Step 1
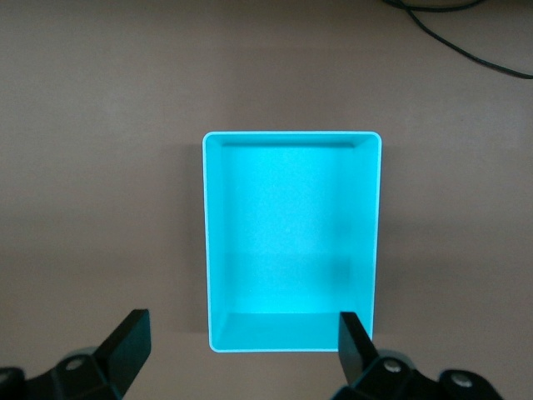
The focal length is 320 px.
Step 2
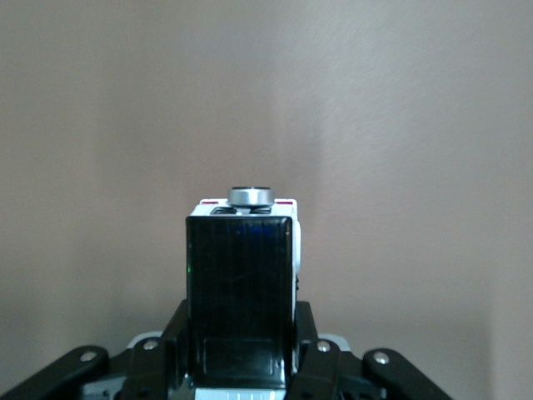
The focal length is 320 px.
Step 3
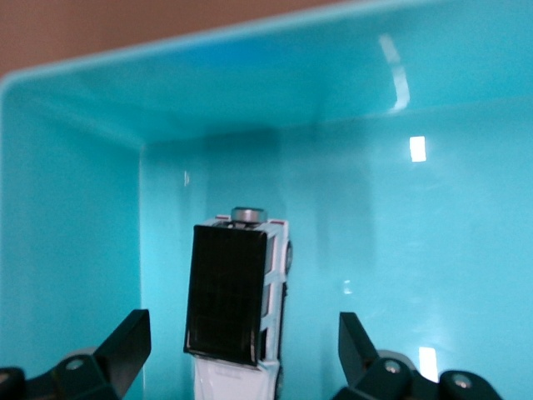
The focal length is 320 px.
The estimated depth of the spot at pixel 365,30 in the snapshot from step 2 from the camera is 21.4 centimetres.
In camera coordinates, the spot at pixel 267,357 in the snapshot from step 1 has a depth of 56.7 centimetres.
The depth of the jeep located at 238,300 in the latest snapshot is 17.3 centimetres.
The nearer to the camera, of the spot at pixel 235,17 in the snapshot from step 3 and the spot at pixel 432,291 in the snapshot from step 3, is the spot at pixel 432,291 in the snapshot from step 3.
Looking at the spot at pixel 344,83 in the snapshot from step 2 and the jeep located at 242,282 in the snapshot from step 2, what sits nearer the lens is the jeep located at 242,282 in the snapshot from step 2.
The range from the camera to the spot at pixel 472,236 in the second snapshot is 21.4 centimetres.
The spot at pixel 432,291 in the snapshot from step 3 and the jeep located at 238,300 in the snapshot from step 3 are 12.0 centimetres apart.
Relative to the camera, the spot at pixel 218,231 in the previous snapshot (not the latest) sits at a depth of 12.7 centimetres.
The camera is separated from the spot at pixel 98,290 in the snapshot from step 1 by 55.2 centimetres.
